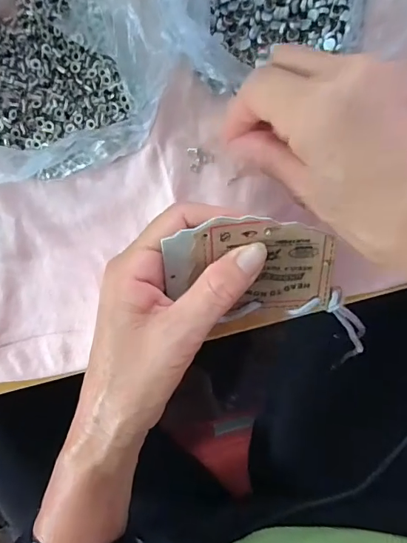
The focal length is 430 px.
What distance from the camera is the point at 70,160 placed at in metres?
0.256

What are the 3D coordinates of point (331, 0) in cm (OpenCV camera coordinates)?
(7.0, -15.2, 26.2)

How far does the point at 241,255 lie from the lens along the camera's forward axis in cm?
21.2

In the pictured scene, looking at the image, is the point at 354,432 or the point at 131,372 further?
the point at 354,432

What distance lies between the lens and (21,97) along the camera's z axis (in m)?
0.261

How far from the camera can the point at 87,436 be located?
0.673 ft

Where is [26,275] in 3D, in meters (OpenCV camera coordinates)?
(-0.110, 0.003, 0.257)

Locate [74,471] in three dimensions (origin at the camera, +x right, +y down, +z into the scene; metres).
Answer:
(-0.066, 0.102, 0.209)

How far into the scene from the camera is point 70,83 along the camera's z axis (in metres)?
0.261

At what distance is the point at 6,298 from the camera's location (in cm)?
25.5

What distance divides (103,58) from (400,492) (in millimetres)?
435

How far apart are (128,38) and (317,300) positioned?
0.175 meters

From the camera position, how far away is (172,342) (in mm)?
195

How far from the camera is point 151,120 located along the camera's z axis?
0.248 metres

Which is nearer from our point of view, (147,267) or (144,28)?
(147,267)

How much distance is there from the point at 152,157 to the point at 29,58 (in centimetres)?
9.6

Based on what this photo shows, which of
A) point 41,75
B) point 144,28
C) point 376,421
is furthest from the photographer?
point 376,421

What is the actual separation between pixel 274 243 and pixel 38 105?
166mm

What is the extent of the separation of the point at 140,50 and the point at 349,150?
0.431 ft

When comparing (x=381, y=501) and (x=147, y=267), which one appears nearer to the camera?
(x=147, y=267)

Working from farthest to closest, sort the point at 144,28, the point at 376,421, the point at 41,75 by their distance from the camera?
1. the point at 376,421
2. the point at 41,75
3. the point at 144,28

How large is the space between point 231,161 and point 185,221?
0.247 ft

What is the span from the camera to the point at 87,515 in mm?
216
